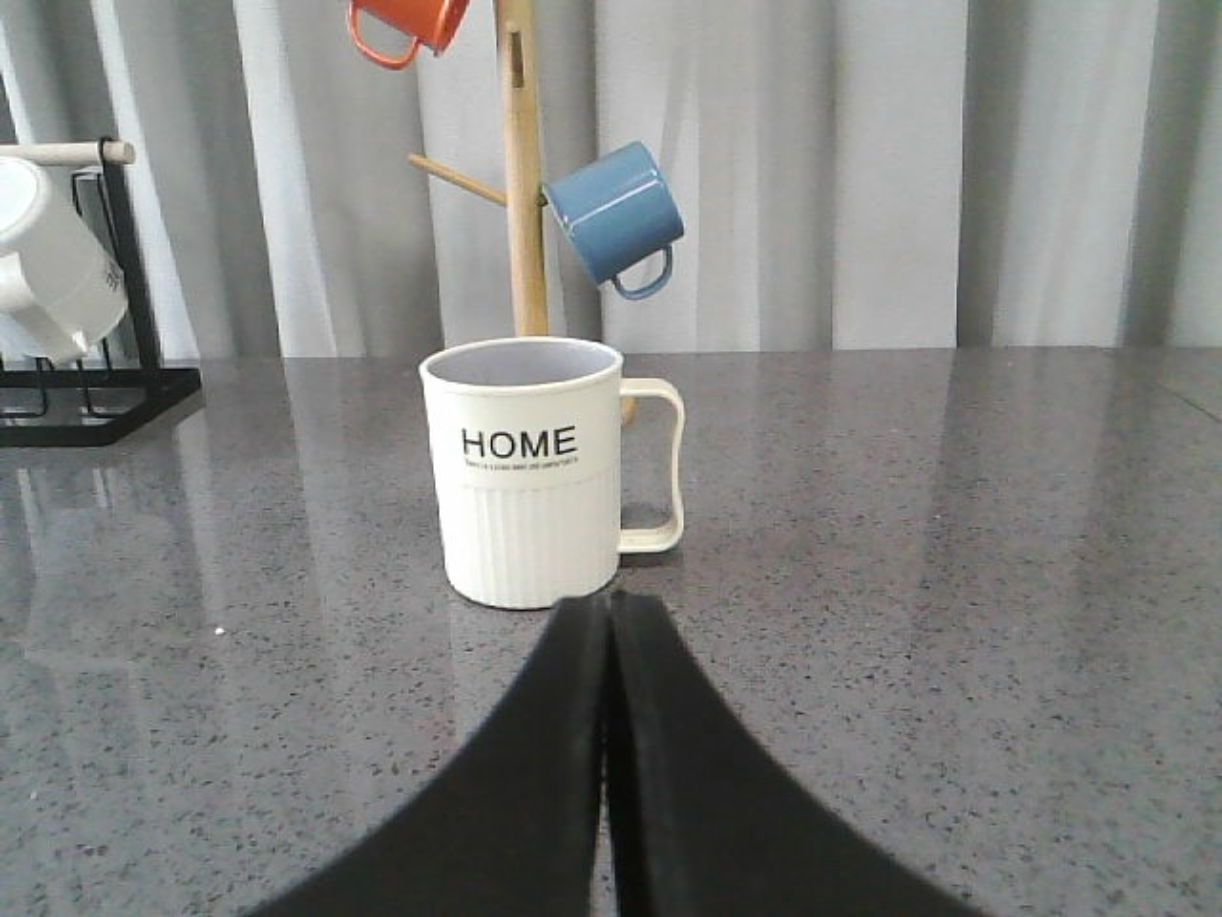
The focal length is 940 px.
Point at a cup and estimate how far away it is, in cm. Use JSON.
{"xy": [617, 214], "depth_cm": 56.5}
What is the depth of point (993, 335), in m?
0.756
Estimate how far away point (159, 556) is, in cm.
44.6
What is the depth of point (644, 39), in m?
0.681
